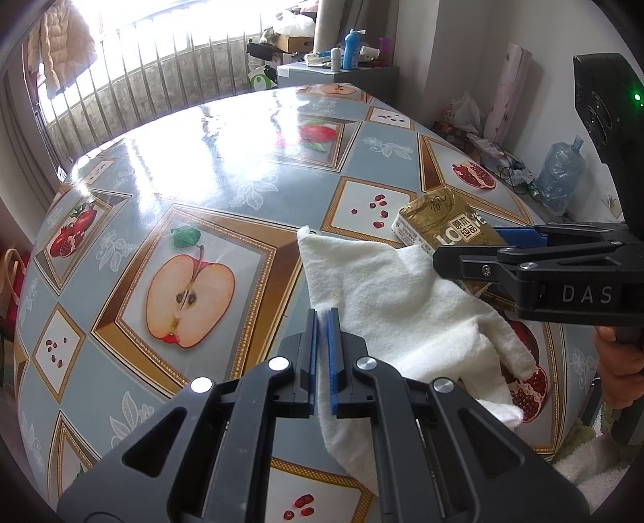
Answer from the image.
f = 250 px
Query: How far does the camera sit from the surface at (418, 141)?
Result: Approx. 0.264 m.
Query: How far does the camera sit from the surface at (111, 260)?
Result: Approx. 0.151 m.
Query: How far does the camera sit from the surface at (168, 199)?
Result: Approx. 0.194 m.
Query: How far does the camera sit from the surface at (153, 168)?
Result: Approx. 0.231 m.
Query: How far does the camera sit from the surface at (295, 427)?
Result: Approx. 0.097 m.
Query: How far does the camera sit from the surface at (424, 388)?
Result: Approx. 0.070 m.
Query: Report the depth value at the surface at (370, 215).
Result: Approx. 0.181 m.
